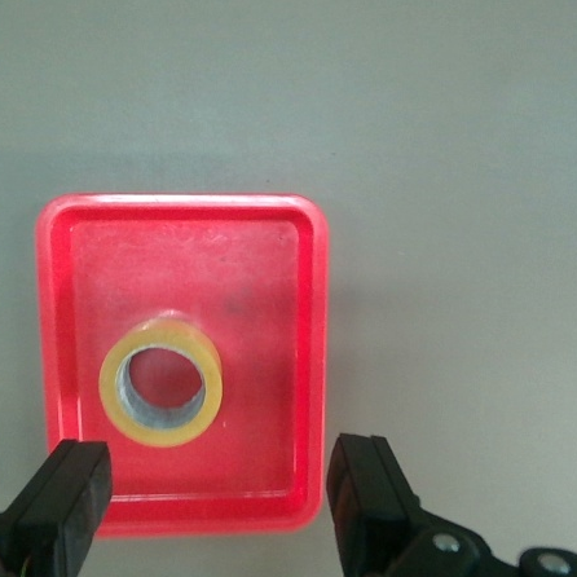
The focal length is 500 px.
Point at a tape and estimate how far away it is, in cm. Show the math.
Location: (153, 426)
Opposite edges: (160, 318), (160, 445)
Apparent span = 445 - 318 = 127 px
True span ~ 11.8 cm
Depth = focal length * true span / apparent span = 500 * 11.8 / 127 = 46.5 cm
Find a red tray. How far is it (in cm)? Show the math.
Location: (233, 264)
Opposite edges: (181, 195), (181, 533)
Apparent span = 533 - 195 = 338 px
True span ~ 33.1 cm
Depth = focal length * true span / apparent span = 500 * 33.1 / 338 = 49.0 cm
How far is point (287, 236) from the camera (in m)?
0.49
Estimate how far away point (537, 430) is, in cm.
53.1
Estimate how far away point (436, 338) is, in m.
0.51
